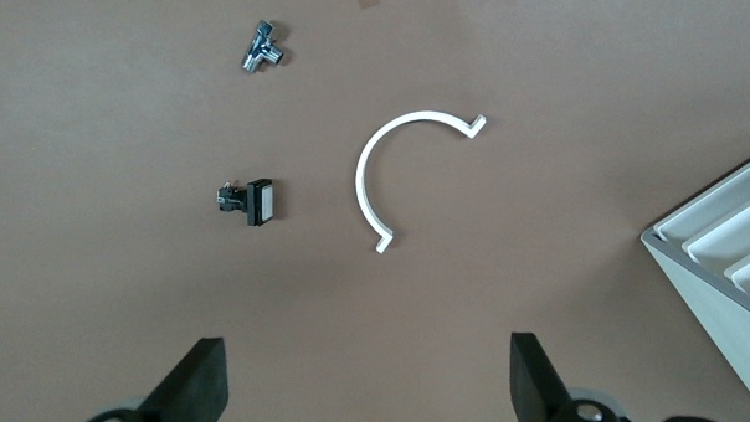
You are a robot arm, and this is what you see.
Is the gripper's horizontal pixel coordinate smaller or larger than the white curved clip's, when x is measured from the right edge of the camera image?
Larger
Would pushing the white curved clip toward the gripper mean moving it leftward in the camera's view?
Yes
